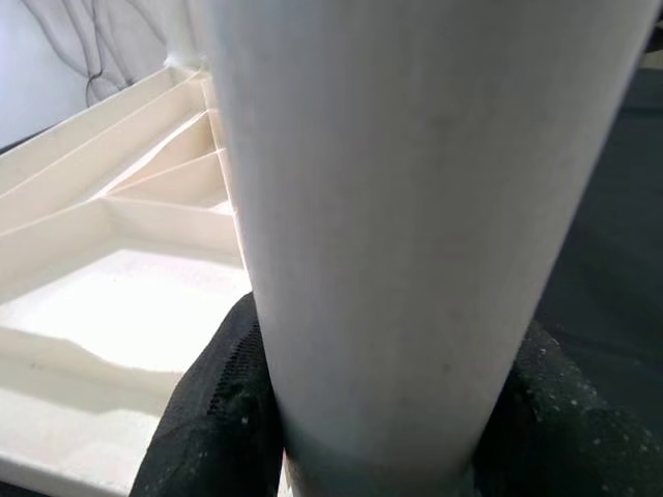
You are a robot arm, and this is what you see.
**Question:** Along the camera's optical axis, how much farther is the surface at (536, 369) than the surface at (399, 44)? In millimetres, please.
**Answer:** 23

**Question:** Camera-to-surface at (60, 276) range? In millimetres, please.
**Answer:** 249

**Question:** I'm trying to tell which is farther from the camera, the surface at (113, 458) or the surface at (365, 419).
**Answer:** surface at (113, 458)

